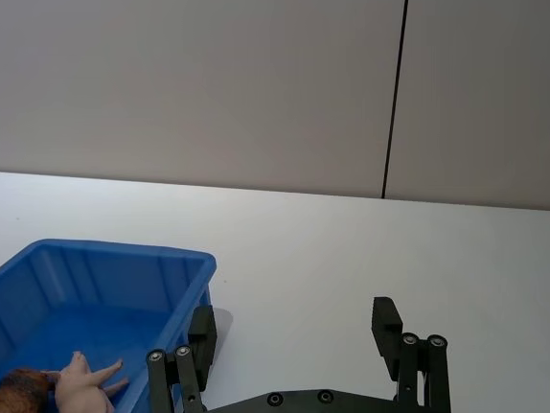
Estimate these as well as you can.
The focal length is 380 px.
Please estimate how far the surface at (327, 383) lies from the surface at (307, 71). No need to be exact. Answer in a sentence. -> The distance of the surface at (327, 383) from the surface at (307, 71) is about 15 inches.
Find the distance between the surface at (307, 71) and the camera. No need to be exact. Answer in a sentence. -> Measured from the camera, the surface at (307, 71) is 19 inches away.
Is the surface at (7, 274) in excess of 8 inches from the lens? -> yes
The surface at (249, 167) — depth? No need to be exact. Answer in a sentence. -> Seen from the camera, the surface at (249, 167) lies at a depth of 23 inches.
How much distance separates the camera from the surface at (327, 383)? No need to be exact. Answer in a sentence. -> From the viewpoint of this photo, the surface at (327, 383) is 11 inches away.
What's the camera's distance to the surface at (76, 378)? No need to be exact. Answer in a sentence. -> The camera sees the surface at (76, 378) at a depth of 10 inches.
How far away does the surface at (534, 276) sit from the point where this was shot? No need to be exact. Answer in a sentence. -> From the lens, the surface at (534, 276) is about 15 inches away.
